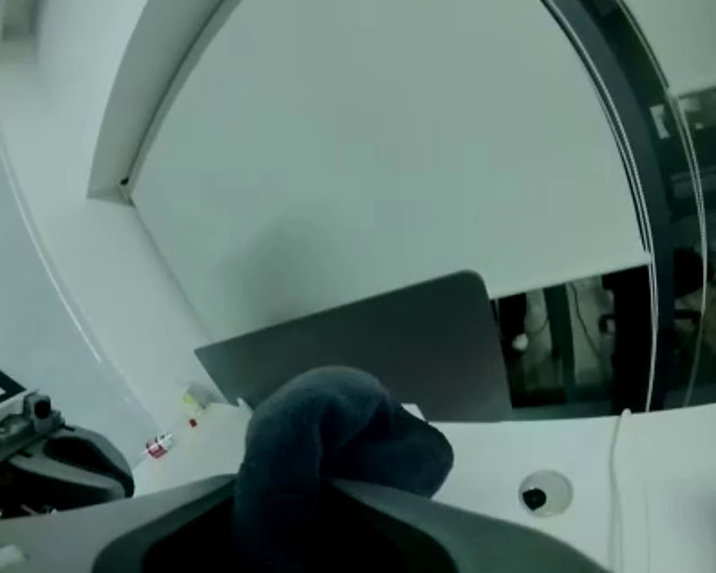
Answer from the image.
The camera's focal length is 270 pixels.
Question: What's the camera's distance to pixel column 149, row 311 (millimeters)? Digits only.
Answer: 784

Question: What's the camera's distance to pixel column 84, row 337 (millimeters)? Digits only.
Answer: 602

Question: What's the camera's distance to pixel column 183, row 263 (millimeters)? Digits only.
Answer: 825

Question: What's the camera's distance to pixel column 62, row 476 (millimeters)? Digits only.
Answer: 89

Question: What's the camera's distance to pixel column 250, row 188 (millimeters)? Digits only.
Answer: 601

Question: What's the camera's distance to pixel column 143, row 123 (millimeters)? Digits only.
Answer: 621

